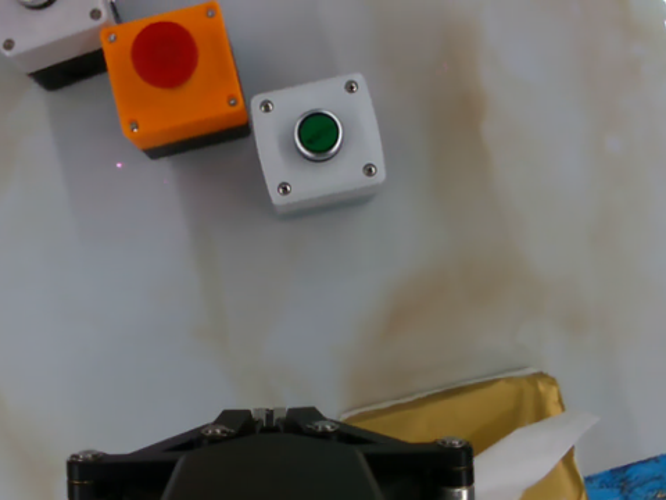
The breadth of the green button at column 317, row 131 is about 2.4 centimeters.
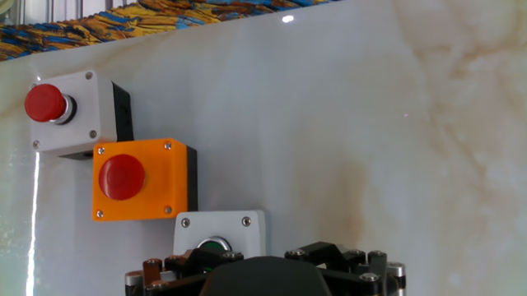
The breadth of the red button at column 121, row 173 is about 4.0 centimeters.
